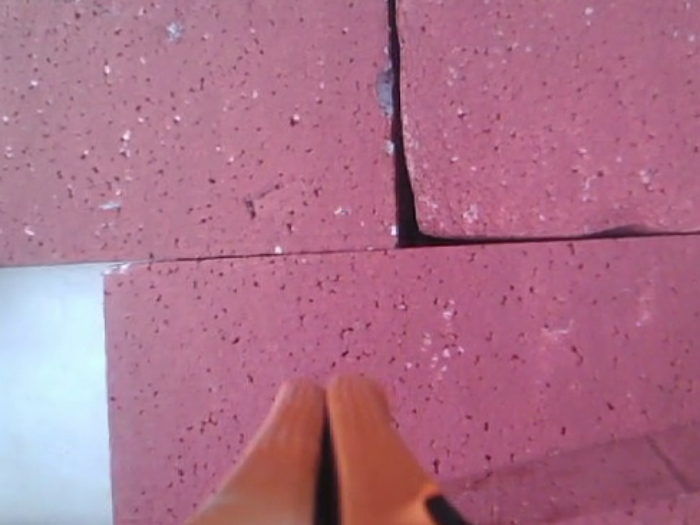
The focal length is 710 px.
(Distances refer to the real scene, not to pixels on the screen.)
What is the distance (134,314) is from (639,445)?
0.567ft

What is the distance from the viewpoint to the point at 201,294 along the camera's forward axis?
0.826 feet

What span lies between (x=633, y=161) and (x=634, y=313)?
0.151ft

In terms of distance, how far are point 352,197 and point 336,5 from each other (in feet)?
0.22

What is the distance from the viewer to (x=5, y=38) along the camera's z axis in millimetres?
270

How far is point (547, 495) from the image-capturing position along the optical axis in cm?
19.3

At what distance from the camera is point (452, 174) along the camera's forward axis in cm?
23.1

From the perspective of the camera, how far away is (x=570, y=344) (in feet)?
0.73

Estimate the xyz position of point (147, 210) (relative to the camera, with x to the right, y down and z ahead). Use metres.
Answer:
(-0.075, -0.019, 0.258)

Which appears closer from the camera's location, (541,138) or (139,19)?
(541,138)

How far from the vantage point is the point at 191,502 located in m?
0.25

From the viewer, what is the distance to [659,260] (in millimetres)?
216

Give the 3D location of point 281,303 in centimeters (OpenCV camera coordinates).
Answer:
(-2.4, 1.4, 24.5)

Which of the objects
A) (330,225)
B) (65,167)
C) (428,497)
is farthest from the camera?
(65,167)

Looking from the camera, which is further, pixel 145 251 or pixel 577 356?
pixel 145 251

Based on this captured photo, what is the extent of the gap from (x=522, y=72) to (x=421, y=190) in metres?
0.05

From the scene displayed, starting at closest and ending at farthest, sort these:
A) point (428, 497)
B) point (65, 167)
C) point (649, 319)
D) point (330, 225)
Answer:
point (428, 497) → point (649, 319) → point (330, 225) → point (65, 167)

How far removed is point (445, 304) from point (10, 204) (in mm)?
171

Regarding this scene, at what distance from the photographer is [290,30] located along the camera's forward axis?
24.3 centimetres

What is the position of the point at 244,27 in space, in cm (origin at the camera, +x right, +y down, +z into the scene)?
(-3.7, -8.3, 24.7)

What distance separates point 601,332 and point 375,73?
110 millimetres

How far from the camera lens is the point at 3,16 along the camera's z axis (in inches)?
10.64

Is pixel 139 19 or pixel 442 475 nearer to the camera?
pixel 442 475
